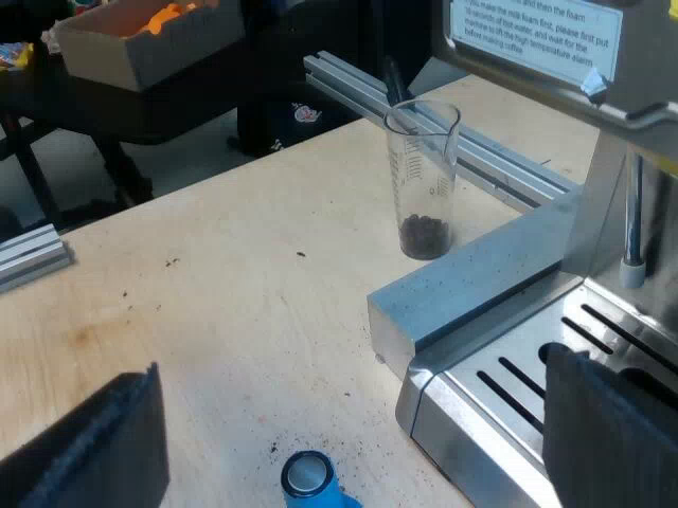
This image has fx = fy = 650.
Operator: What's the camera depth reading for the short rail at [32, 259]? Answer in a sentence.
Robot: It's roughly 52.9 centimeters from the lens.
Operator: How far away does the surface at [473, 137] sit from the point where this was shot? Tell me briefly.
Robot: 57.8 centimeters, roughly.
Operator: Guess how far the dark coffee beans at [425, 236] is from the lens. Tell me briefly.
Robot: Estimated at 48.5 centimeters.
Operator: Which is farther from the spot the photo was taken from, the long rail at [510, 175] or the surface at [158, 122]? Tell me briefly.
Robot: Looks like the surface at [158, 122].
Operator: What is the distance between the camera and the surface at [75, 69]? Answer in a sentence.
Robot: Its depth is about 102.5 centimeters.
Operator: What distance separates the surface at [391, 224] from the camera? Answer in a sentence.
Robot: I'd estimate 54.0 centimeters.
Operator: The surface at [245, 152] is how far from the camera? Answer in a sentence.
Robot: The surface at [245, 152] sits about 208.8 centimeters away.
